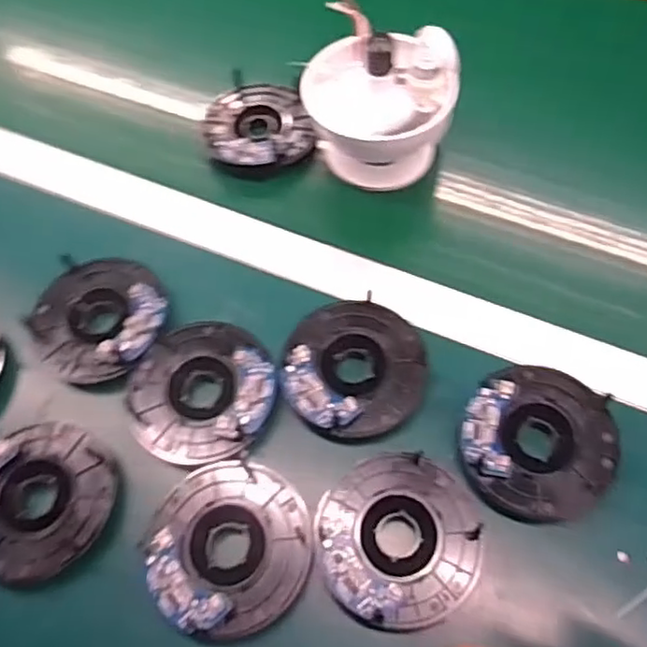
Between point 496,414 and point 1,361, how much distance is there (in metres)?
0.361

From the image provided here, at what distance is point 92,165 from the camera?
650 mm

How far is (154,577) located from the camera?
1.281ft

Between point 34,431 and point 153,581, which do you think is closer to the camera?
point 153,581

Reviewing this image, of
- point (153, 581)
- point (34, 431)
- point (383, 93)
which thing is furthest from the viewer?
point (383, 93)

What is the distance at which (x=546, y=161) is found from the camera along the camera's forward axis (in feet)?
3.203

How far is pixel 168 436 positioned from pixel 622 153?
2.630ft

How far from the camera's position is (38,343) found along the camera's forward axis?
48.0 centimetres

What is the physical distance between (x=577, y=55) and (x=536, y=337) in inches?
22.35

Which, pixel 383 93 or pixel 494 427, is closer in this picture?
pixel 494 427

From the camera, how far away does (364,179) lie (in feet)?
1.825

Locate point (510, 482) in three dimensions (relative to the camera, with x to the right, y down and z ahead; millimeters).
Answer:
(120, 103, 409)

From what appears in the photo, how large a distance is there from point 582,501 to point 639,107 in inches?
27.49

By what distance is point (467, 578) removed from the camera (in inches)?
15.25

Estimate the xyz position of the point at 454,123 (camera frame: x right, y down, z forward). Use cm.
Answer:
(20.3, -30.8, 98.1)

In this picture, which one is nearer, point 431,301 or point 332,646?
point 332,646

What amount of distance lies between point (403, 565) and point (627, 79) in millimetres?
786

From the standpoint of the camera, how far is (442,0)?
897 millimetres

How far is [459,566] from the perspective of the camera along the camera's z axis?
39.1 cm

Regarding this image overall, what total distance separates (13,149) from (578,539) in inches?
24.03

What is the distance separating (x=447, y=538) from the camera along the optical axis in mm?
398

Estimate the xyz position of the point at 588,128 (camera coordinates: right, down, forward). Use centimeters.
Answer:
(39.2, -28.8, 93.4)

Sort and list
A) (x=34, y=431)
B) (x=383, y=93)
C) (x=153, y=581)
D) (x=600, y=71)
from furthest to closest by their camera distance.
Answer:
(x=600, y=71)
(x=383, y=93)
(x=34, y=431)
(x=153, y=581)
